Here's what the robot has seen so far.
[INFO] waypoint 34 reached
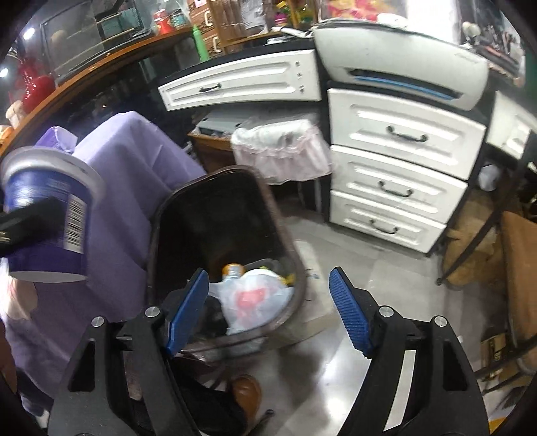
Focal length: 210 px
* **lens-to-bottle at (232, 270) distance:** 51 cm.
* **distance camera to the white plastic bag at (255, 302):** 41 cm.
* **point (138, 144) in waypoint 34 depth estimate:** 28 cm.
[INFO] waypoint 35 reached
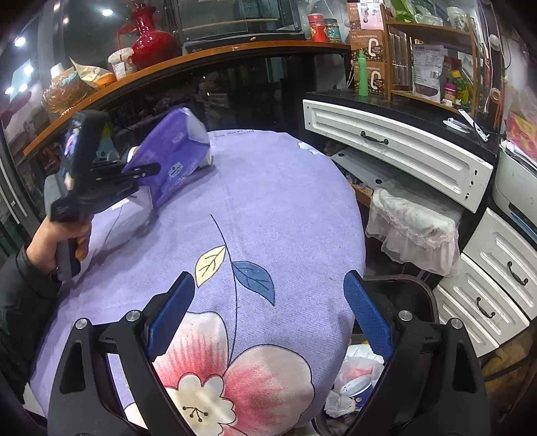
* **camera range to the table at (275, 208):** 25 cm.
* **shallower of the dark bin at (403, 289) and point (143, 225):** Point (143, 225).
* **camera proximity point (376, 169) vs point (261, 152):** Point (261, 152).
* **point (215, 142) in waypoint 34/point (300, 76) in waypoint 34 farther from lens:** Point (215, 142) in waypoint 34.
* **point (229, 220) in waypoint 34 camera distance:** 45 cm.
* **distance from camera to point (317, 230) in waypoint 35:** 21 cm.
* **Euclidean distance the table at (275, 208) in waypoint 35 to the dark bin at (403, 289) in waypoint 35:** 30 cm.
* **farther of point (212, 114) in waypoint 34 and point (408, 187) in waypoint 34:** Point (212, 114) in waypoint 34.
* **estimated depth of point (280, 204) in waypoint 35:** 25 cm.
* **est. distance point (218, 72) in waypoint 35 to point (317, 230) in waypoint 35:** 236 cm.
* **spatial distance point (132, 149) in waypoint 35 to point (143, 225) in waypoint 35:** 18 cm.
